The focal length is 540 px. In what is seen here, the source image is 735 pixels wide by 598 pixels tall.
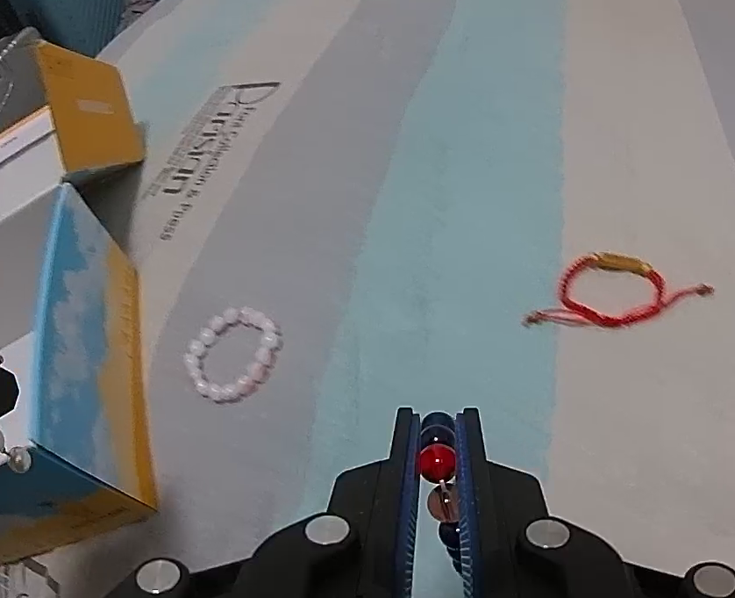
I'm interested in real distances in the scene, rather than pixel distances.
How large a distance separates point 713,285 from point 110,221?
55.2cm

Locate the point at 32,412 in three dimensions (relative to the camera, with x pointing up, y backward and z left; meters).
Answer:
(-0.059, -0.245, 0.181)

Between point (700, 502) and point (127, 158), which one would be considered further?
point (127, 158)

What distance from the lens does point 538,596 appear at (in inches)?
2.52

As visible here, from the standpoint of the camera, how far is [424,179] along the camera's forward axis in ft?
1.421

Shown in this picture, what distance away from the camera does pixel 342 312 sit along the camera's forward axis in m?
0.374

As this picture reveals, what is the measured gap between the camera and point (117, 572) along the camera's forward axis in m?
0.309

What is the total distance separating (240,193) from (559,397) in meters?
0.337

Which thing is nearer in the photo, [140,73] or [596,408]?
[596,408]

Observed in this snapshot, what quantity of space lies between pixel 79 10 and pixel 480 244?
104.8cm

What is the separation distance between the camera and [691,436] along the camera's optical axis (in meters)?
0.254

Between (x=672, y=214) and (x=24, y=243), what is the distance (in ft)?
1.708

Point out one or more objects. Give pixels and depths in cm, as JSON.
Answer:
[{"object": "striped bed", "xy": [691, 91], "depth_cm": 42.2}]

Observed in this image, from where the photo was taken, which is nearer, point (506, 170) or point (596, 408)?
point (596, 408)

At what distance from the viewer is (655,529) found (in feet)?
0.774

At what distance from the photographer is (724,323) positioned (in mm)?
284

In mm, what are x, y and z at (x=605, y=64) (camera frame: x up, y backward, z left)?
(241, -475, -236)

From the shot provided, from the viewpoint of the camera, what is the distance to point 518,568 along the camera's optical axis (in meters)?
0.069
